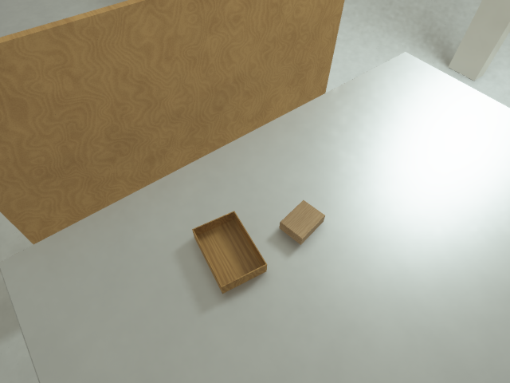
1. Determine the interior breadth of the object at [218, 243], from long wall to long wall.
7.7 centimeters
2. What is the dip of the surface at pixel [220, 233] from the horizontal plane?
0 degrees
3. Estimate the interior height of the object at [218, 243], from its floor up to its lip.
2.4 centimeters
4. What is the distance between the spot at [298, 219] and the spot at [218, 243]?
14.6 centimeters
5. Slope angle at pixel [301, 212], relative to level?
0 degrees
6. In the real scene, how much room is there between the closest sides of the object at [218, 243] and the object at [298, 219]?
6.1 centimeters
